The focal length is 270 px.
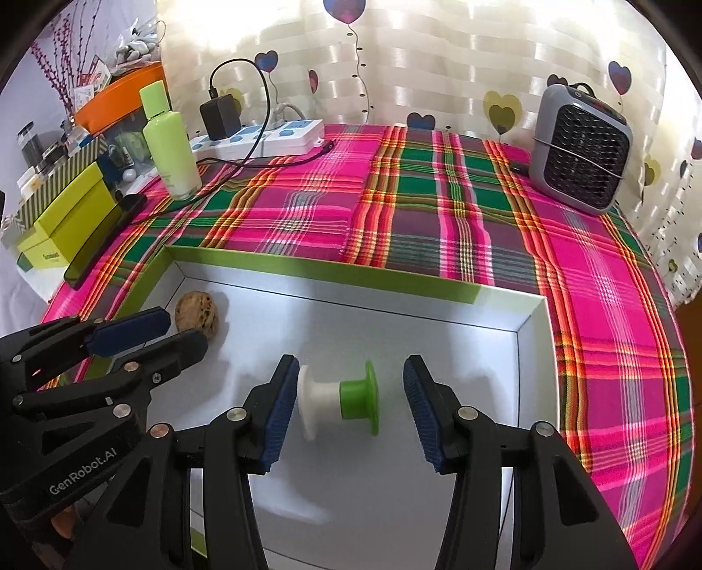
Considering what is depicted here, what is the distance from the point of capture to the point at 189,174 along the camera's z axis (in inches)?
9.94

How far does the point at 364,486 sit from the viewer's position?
9.8 centimetres

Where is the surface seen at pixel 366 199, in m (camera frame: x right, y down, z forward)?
(0.015, -0.081, 0.221)

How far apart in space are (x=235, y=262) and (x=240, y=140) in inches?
9.90

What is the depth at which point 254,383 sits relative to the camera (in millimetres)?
132

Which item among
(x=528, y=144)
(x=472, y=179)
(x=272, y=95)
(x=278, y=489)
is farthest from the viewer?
(x=272, y=95)

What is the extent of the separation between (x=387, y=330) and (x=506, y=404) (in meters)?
0.076

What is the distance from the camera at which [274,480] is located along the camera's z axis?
3.99 inches

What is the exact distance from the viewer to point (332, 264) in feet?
0.430

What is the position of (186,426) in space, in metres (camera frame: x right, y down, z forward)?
(-0.090, 0.073, 0.117)

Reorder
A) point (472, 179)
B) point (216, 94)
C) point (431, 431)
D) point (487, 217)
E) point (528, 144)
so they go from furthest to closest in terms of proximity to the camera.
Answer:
1. point (528, 144)
2. point (216, 94)
3. point (472, 179)
4. point (487, 217)
5. point (431, 431)

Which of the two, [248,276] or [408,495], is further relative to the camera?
[248,276]

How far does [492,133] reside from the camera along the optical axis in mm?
334

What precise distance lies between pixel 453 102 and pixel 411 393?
418 mm

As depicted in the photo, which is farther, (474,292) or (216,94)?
(216,94)

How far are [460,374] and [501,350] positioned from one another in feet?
0.096

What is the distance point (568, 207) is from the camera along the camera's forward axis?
0.698 ft

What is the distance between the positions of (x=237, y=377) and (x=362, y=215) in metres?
0.147

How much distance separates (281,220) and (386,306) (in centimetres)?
12.2

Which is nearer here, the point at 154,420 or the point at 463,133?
the point at 154,420

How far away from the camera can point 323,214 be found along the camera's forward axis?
0.689 ft

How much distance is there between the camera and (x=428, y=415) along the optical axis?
0.081 metres

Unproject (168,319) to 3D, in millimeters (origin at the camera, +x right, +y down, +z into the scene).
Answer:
(-112, 15, 140)
